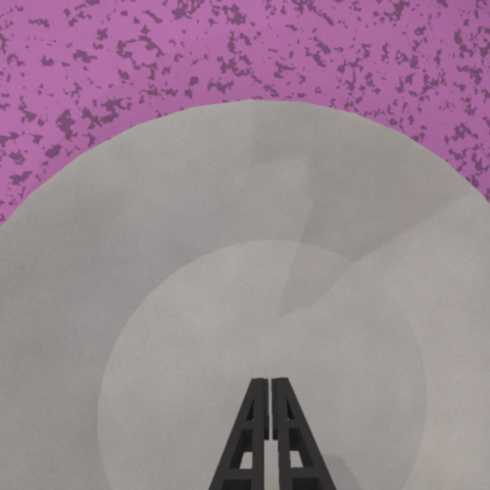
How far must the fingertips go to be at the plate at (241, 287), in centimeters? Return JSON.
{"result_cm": 3.2}

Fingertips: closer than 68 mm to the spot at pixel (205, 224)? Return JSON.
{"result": true}

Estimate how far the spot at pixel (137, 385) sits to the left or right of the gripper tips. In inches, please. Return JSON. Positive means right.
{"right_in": -1.6}

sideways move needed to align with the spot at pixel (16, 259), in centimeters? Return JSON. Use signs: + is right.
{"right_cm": -6.9}

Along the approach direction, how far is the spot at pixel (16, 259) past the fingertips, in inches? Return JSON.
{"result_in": 0.3}

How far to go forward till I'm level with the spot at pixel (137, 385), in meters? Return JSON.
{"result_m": 0.006}

